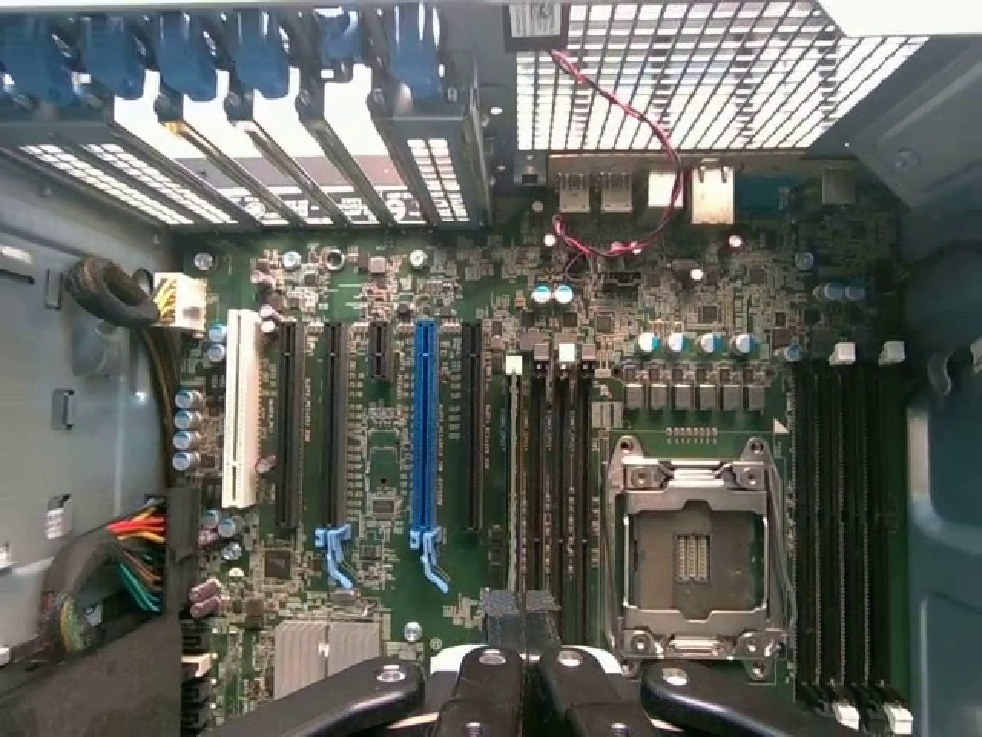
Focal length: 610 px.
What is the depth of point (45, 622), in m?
0.204
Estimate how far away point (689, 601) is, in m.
0.258
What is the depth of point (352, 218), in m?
0.262
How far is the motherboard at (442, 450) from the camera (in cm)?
26.9
